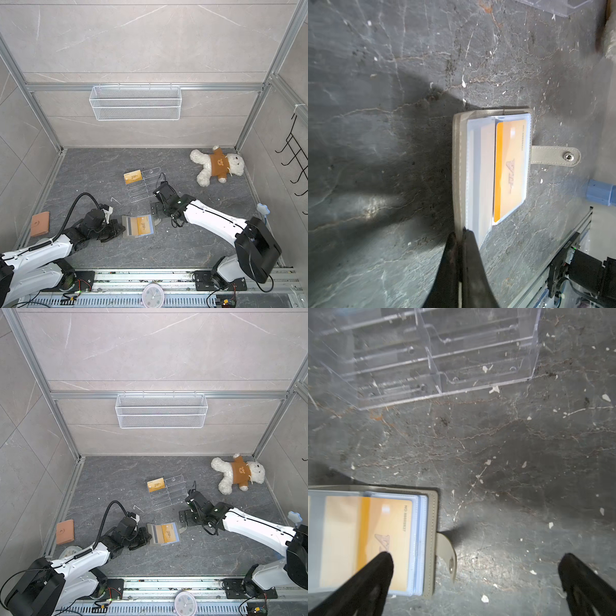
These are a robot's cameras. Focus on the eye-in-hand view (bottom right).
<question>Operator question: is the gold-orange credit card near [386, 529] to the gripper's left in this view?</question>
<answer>yes</answer>
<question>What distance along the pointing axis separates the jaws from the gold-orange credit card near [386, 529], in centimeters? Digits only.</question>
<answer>7.1</answer>
